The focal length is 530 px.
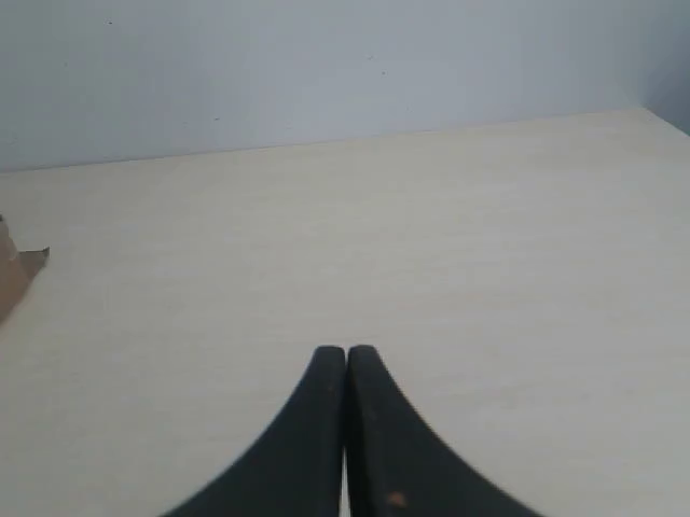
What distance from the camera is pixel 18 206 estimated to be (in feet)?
2.015

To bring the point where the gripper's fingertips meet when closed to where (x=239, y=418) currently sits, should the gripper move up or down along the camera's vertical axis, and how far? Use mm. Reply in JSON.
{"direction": "down", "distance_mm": 86}

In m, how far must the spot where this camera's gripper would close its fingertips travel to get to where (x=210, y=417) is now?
0.261

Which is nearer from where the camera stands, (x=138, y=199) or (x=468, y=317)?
(x=468, y=317)

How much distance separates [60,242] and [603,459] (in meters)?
0.511

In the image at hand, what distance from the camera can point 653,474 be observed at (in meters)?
0.299

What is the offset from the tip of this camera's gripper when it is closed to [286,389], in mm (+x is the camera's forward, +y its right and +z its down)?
(245, -39, 72)

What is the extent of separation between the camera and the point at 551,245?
486 millimetres

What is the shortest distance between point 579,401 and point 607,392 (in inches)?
0.82

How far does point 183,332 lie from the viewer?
421 mm

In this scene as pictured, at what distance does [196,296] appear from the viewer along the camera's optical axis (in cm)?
45.7

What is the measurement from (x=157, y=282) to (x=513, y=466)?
12.86 inches

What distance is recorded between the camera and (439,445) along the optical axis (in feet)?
0.257

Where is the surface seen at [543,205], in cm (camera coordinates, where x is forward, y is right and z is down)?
(54.4, 20.4, -3.4)

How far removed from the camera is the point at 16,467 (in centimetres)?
32.8

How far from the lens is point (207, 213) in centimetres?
57.5

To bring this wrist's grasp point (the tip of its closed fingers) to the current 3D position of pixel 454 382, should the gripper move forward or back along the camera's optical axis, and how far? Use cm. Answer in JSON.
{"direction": "forward", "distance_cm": 24.0}

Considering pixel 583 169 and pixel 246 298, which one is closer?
pixel 246 298

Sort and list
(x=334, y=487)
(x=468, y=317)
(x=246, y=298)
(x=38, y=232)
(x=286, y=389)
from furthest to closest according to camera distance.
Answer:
(x=38, y=232) → (x=246, y=298) → (x=468, y=317) → (x=286, y=389) → (x=334, y=487)

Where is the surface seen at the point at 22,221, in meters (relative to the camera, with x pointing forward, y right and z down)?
(0.585, -0.351, -0.018)

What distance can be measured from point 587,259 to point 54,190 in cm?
59.3

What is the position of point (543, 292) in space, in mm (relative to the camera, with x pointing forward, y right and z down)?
(432, 162, 44)

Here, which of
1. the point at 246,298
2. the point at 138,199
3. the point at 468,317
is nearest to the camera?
the point at 468,317

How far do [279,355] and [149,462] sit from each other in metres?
0.109

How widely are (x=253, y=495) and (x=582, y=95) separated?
0.755 meters

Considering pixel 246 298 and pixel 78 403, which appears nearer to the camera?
pixel 78 403

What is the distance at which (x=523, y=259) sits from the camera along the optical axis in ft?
1.549
